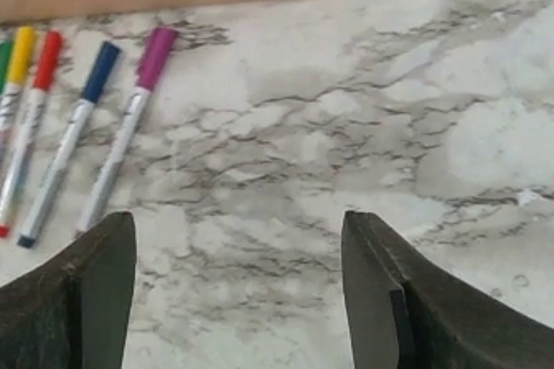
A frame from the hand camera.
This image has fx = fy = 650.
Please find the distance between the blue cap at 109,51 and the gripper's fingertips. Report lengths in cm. ~29.2 cm
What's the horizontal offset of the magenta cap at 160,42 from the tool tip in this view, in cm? left by 5.5 cm
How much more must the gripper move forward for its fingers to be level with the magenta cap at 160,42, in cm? ~22.1 cm
